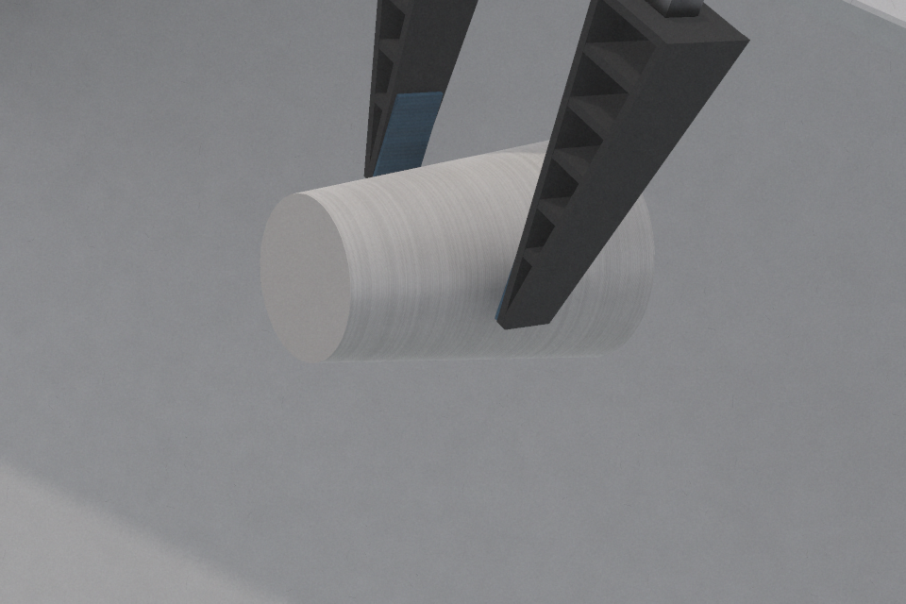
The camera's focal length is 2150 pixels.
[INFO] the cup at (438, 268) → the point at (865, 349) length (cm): 127.1
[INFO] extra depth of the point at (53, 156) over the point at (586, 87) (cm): 130.7
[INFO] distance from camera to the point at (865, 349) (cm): 183.3
